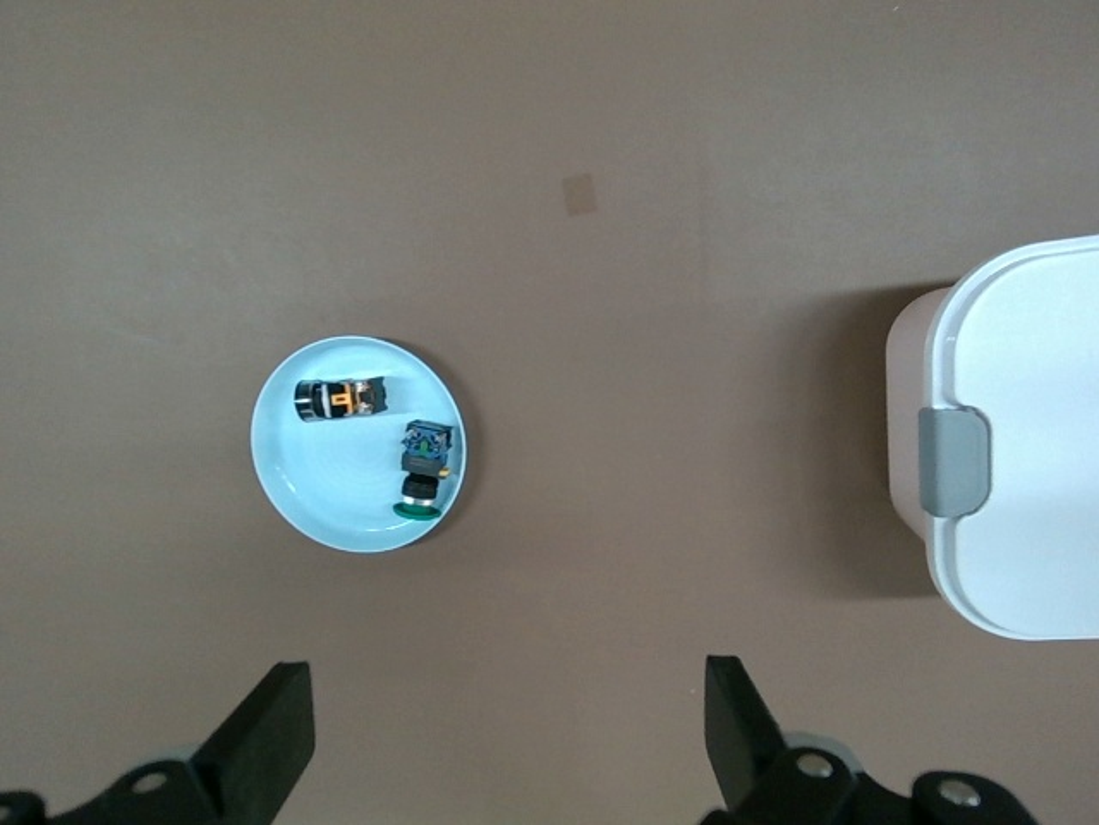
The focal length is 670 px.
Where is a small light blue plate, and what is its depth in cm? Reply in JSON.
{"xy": [318, 492], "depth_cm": 58.0}
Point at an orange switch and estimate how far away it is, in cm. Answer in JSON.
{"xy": [342, 397], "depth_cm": 53.0}
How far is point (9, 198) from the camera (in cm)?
56.2
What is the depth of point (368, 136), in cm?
53.0
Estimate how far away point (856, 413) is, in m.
0.54
